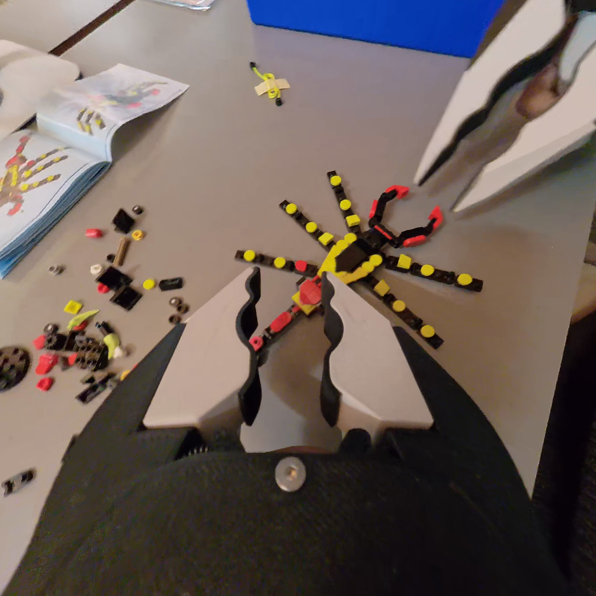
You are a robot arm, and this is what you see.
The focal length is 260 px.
> How much farther than the spot at pixel [350, 373] is the spot at pixel [38, 300] from the camera? Use metres.
0.121 meters
> please estimate depth for the spot at pixel [541, 290]
Use metres.
0.185 meters
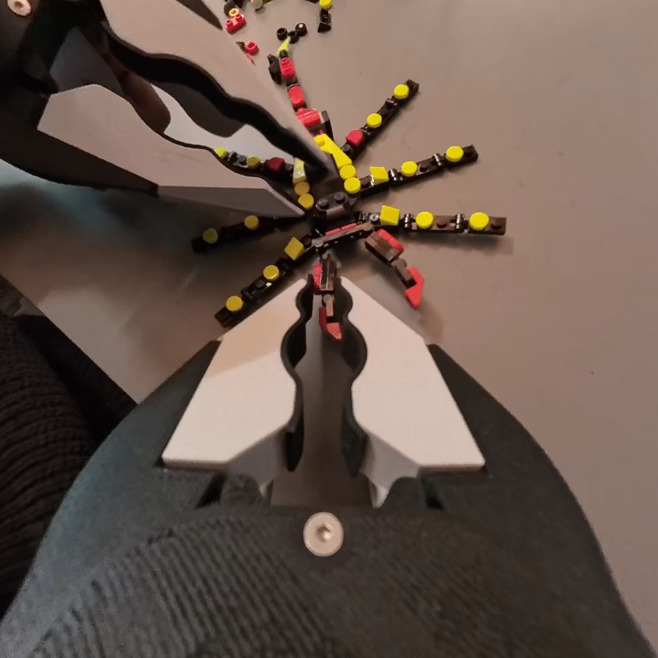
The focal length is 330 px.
> please estimate depth for the spot at pixel [369, 514]
Use metres.
0.055 meters
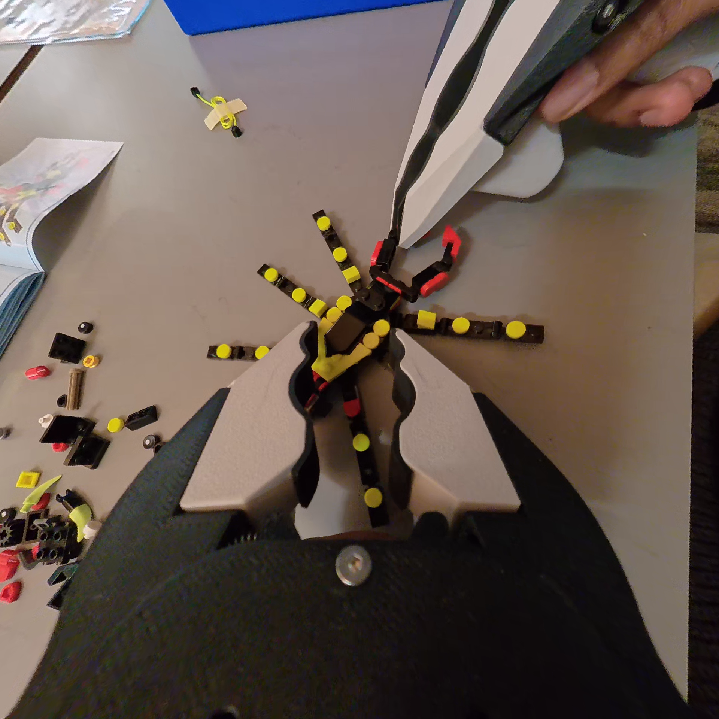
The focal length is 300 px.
> please estimate depth for the spot at pixel [318, 62]
Use metres.
0.240 meters
